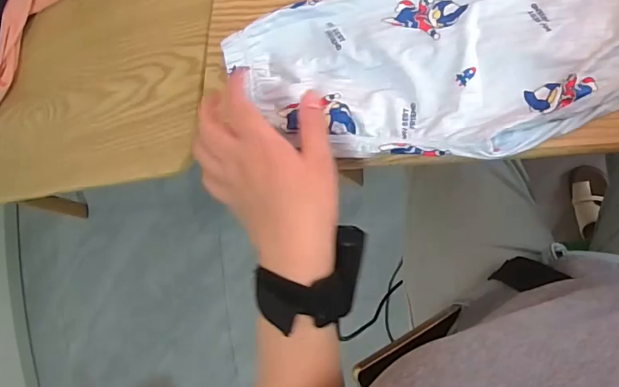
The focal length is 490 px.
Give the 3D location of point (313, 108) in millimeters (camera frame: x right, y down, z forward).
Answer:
(2, -60, 347)

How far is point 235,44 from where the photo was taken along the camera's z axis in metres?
0.39

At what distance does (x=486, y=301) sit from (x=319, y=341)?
0.645 feet

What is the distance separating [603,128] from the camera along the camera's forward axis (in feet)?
0.98

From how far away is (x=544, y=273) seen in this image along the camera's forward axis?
399 millimetres

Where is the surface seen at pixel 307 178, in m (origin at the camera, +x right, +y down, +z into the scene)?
(-0.001, -0.009, 0.325)

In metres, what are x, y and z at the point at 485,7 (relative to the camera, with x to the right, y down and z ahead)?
(0.126, -0.141, 0.332)

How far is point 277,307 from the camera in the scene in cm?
32.5

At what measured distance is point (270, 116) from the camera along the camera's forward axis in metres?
0.37

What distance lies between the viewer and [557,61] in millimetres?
306

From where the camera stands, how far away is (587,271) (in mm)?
380

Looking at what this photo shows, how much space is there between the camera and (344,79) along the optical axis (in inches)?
14.82

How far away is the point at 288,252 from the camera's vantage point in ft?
1.07
